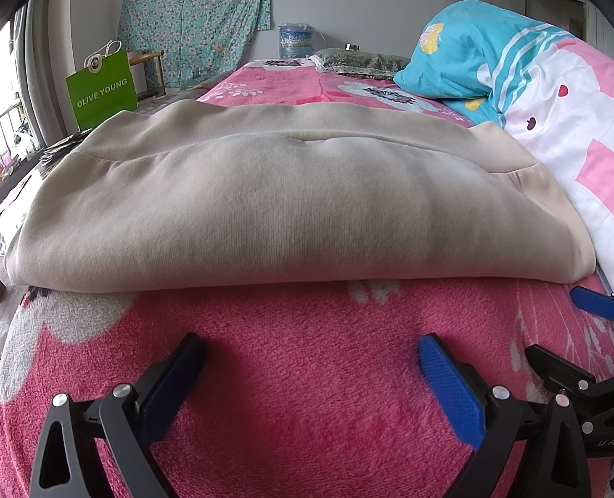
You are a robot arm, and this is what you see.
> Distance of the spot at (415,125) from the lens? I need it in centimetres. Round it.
around 24 centimetres
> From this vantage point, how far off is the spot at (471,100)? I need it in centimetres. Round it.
around 48 centimetres
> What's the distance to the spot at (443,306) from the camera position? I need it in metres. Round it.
around 0.14 metres
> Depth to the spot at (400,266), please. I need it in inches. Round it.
around 5 inches
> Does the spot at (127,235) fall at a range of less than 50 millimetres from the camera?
no
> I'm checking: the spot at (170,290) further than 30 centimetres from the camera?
no
